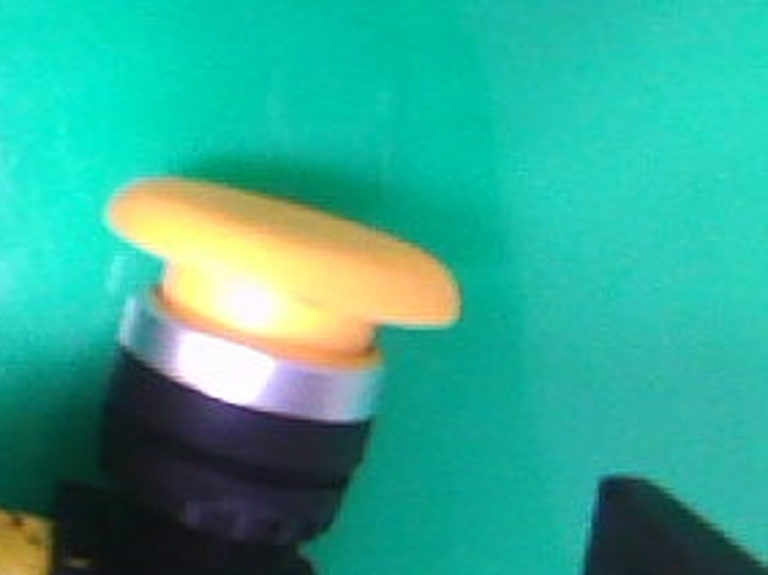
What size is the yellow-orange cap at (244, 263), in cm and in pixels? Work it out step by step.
Physical size ≈ 3.1 cm
Edge pixels: (111, 219), (431, 326)
Apparent size = √((431 - 111)² + (326 - 219)²) = 337 px
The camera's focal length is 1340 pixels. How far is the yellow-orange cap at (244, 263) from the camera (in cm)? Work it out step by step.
Depth = focal length · physical size / apparent size = 1340 · 3.1 / 337 = 12.3 cm
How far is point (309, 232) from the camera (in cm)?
12.1
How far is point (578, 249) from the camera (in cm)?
14.2
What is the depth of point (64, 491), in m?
0.128
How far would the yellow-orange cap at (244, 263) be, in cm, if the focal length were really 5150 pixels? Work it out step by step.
Depth = focal length · physical size / apparent size = 5150 · 3.1 / 337 = 47.4 cm
